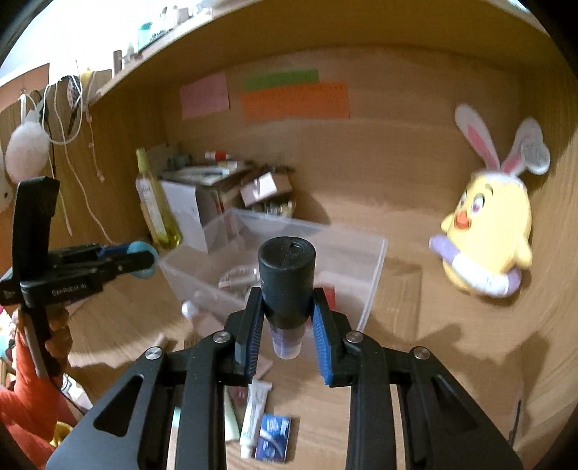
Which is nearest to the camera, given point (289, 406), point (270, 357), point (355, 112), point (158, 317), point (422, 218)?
point (289, 406)

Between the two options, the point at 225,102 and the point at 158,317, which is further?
the point at 225,102

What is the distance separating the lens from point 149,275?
207 mm

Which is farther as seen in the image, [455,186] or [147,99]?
[147,99]

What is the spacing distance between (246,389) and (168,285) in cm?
23.6

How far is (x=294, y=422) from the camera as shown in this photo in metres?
0.161

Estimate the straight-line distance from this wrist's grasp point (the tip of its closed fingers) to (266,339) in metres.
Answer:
0.146

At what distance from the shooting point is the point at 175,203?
38.7cm

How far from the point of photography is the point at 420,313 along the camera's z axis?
9.64 inches

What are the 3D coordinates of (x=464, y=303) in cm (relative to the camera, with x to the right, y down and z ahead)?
(26.2, 9.2, 23.7)

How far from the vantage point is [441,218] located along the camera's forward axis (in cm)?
33.7

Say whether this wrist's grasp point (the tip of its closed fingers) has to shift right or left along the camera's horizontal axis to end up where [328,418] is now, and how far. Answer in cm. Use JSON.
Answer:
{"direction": "right", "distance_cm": 4.0}

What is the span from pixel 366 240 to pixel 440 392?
246 mm

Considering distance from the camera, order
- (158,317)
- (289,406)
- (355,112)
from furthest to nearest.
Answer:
(355,112)
(158,317)
(289,406)

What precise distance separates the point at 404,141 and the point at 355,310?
0.905 ft

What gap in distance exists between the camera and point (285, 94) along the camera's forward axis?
0.341 metres

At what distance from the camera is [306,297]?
0.104m

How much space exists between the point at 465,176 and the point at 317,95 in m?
0.291

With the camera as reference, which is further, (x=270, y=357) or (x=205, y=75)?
(x=205, y=75)

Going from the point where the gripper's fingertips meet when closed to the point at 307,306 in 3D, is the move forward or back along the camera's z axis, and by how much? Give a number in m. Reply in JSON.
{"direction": "back", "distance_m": 0.021}

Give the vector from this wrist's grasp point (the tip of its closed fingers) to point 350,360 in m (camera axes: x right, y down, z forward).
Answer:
(0.022, 0.006, -0.060)

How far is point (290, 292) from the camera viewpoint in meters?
0.098

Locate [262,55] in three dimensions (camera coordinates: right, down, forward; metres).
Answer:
(-0.040, -0.333, 0.297)

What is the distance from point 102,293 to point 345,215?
518mm

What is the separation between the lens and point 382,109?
0.290 m

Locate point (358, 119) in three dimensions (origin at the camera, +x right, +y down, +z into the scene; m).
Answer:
(0.122, -0.201, 0.318)

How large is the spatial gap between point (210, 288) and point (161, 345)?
11.6cm
